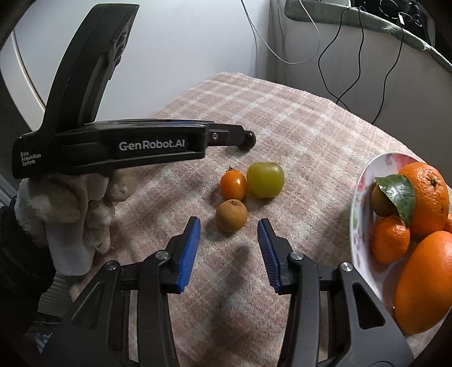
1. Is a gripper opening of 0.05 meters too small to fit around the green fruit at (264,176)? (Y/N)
N
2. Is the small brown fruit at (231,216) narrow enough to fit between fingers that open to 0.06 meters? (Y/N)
Y
